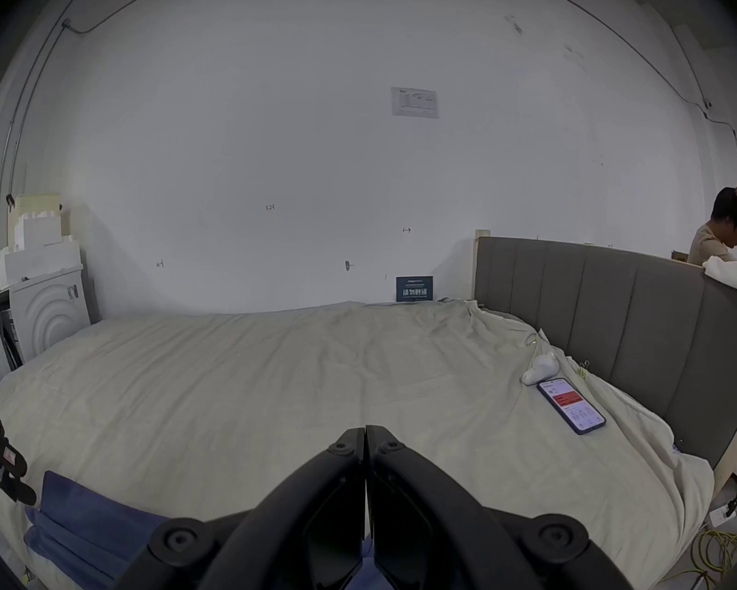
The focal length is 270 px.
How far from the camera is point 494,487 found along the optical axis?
266 mm

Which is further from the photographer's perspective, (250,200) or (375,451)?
(250,200)

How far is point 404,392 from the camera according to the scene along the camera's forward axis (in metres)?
0.500

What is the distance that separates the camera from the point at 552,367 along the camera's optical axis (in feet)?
1.600

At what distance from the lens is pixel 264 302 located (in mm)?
1190

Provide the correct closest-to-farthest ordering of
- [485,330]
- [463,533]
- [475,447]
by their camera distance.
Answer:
[463,533]
[475,447]
[485,330]

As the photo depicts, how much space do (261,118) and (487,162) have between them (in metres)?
1.097

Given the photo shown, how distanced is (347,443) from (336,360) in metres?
0.567

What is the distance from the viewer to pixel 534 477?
0.871 ft

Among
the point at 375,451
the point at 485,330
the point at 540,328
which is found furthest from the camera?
the point at 485,330

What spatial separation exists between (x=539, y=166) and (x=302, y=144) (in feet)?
4.011

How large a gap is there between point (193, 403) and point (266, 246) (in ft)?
2.747

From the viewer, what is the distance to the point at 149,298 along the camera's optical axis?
112.5cm

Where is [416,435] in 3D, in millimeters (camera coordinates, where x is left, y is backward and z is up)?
(-78, -382, -225)

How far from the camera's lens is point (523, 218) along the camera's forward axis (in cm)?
120.7

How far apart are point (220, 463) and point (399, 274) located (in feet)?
3.429

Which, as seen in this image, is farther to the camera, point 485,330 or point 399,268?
point 399,268

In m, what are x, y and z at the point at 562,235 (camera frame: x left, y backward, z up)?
(-1.115, -1.244, 0.361)

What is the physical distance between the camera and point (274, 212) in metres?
1.113

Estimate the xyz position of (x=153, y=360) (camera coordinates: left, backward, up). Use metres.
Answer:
(0.642, -0.602, -0.180)

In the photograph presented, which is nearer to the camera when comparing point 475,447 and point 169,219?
point 475,447

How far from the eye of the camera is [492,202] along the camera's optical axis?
3.867ft

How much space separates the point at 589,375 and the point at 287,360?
0.726 meters
